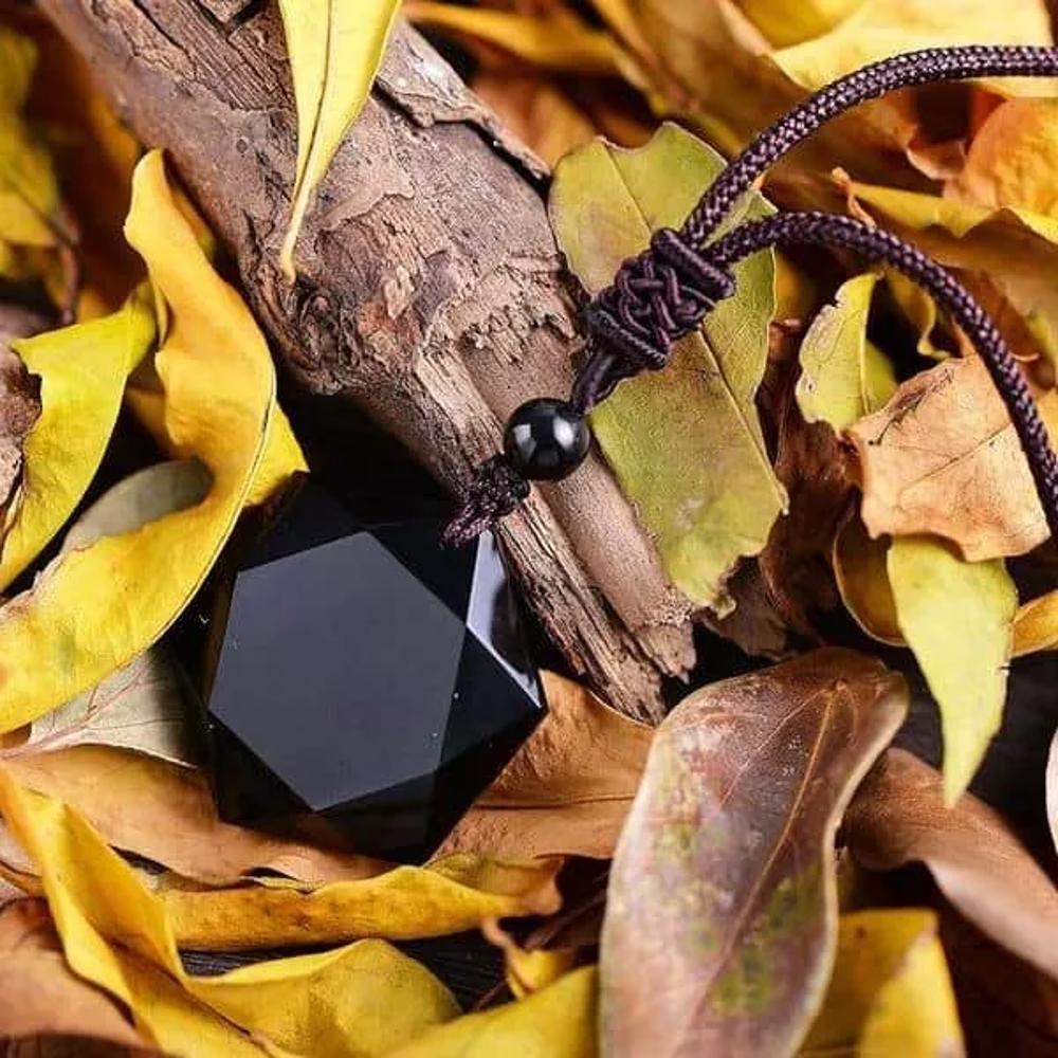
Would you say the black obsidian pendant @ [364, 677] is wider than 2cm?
Yes.
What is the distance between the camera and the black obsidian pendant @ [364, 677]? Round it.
Close to 21cm.
